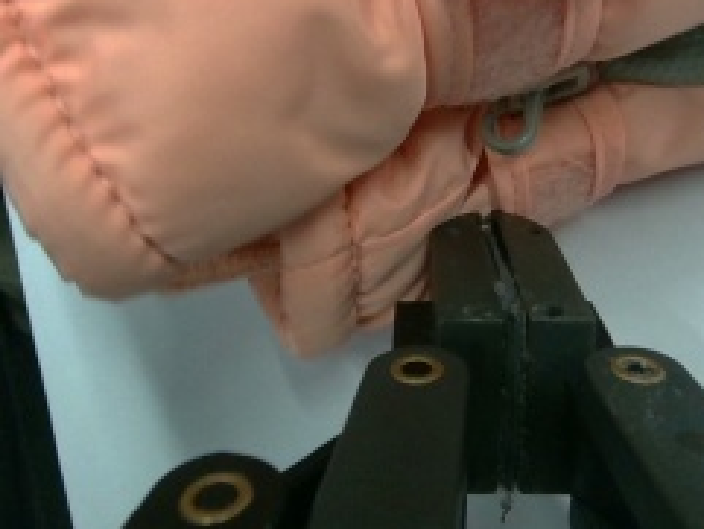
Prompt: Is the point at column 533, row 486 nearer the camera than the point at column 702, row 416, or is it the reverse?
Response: point at column 702, row 416

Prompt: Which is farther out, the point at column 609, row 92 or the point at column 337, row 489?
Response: point at column 609, row 92

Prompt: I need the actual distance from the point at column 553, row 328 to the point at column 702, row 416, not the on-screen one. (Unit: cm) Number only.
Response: 1.9

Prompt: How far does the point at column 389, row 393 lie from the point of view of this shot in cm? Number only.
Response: 6.7

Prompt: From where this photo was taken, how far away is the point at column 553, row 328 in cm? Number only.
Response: 7.4

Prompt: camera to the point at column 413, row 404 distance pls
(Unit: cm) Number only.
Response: 6.5

